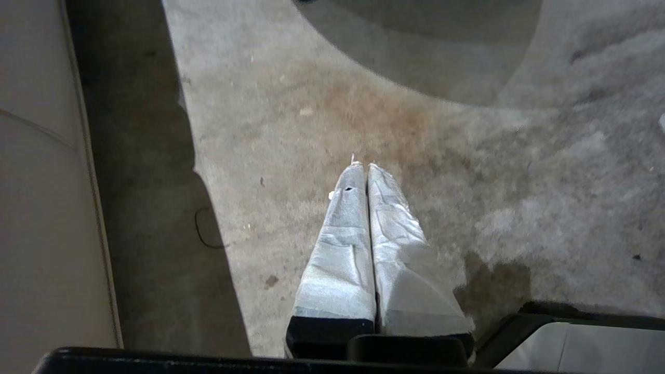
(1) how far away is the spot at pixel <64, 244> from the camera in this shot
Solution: 0.423 meters.
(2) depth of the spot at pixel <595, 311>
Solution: 0.607 meters.
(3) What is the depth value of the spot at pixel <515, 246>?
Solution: 0.636 meters.
